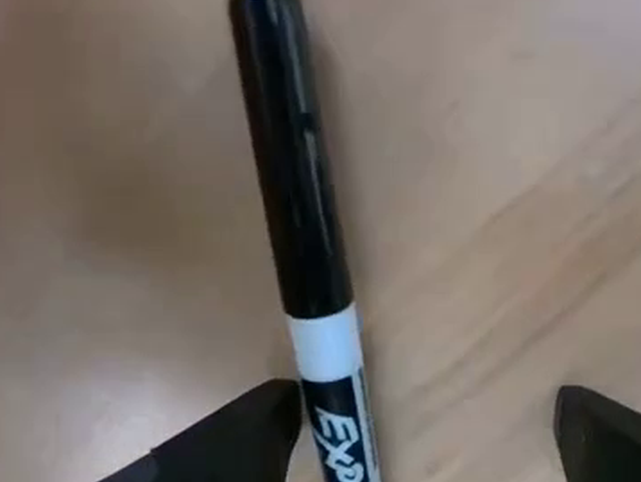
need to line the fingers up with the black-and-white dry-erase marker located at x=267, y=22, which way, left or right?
left

